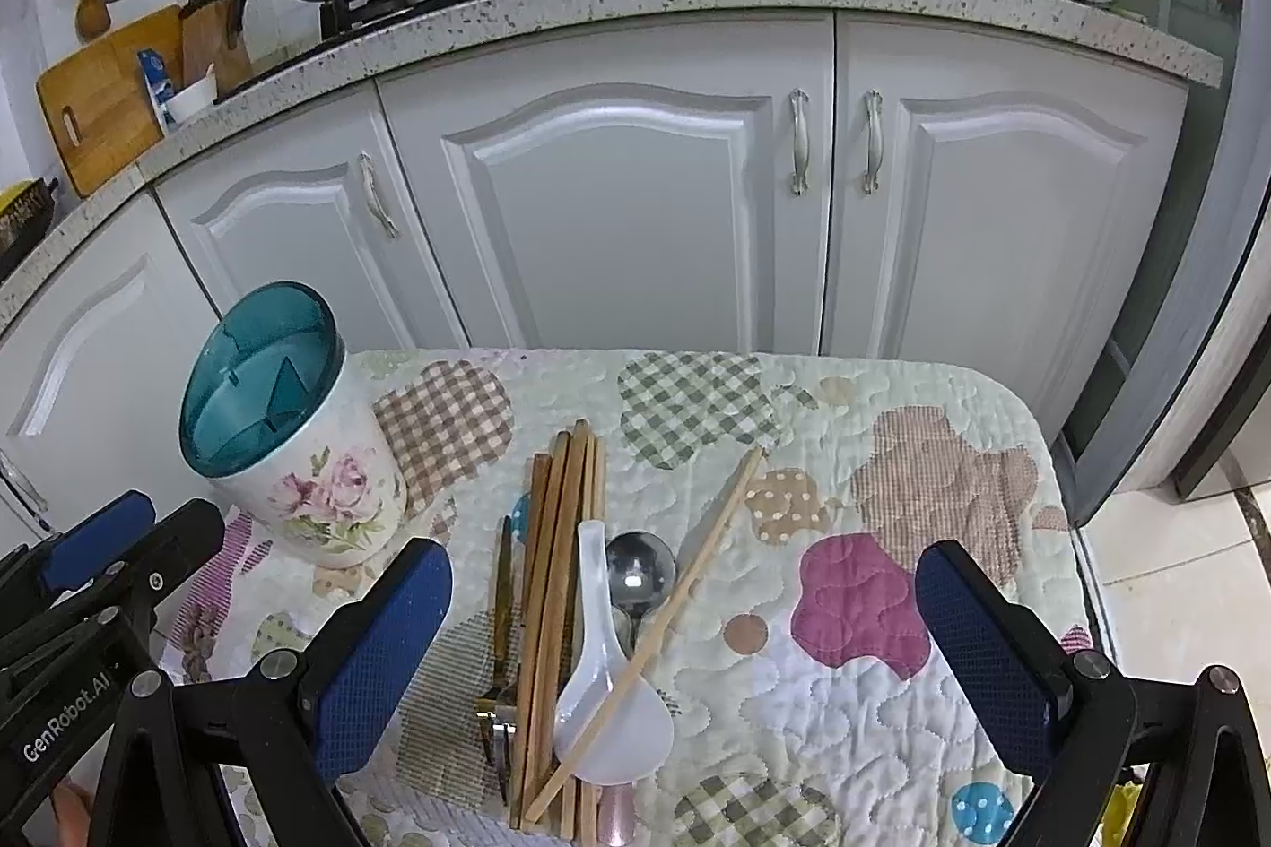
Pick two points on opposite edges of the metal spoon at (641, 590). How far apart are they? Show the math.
True size ~ 3.1 cm
Edge pixels: (610, 593), (673, 587)
Apparent size = sqrt((673 - 610)**2 + (593 - 587)**2) = 63 px
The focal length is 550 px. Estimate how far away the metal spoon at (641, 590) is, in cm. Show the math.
Distance from the camera = focal length * true size / apparent size = 550 * 3.1 / 63 = 27.1 cm
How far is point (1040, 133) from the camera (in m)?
0.424
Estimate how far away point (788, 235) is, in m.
0.545
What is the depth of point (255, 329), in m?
0.267
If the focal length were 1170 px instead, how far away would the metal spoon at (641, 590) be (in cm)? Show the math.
Distance from the camera = focal length * true size / apparent size = 1170 * 3.1 / 63 = 57.6 cm
